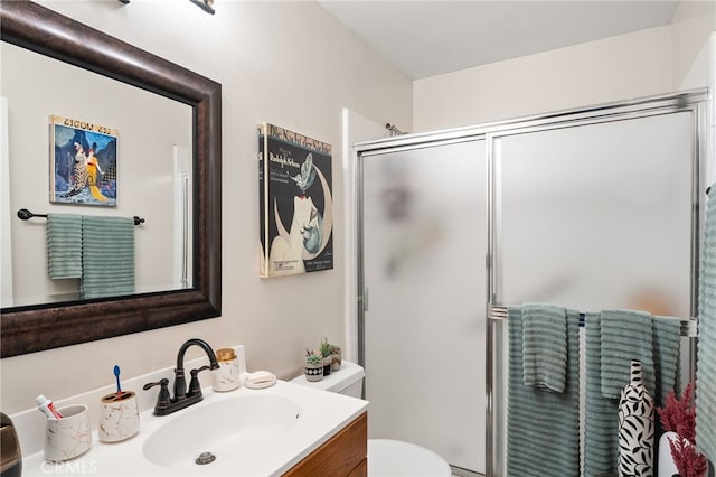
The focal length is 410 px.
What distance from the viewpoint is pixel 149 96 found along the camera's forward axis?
4.09 feet

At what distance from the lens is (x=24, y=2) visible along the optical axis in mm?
963

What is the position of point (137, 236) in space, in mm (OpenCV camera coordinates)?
(-652, -5, 1208)

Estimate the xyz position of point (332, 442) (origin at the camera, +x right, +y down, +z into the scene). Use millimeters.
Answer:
(-68, 553, 1108)

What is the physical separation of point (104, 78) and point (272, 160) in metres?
0.65

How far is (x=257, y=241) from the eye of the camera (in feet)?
5.33

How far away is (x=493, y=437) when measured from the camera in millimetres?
1866

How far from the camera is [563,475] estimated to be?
1645mm

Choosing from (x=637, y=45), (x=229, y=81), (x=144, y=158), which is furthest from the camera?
(x=637, y=45)

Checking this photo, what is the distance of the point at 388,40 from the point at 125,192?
1747mm

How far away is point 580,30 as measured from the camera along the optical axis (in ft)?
7.45

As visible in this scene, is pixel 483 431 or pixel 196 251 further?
pixel 483 431

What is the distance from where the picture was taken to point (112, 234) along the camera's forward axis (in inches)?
45.1

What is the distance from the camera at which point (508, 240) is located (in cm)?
181

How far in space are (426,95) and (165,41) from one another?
198cm

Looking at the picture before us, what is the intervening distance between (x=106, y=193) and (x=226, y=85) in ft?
2.01

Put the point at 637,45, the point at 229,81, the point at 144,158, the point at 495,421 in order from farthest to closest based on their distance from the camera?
1. the point at 637,45
2. the point at 495,421
3. the point at 229,81
4. the point at 144,158

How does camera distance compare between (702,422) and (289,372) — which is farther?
(289,372)

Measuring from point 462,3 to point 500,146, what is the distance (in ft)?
2.48

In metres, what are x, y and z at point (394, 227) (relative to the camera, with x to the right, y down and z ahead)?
(0.19, -0.06, 2.15)

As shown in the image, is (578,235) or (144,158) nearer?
(144,158)

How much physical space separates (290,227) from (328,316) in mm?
556

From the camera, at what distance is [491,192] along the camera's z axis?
185cm
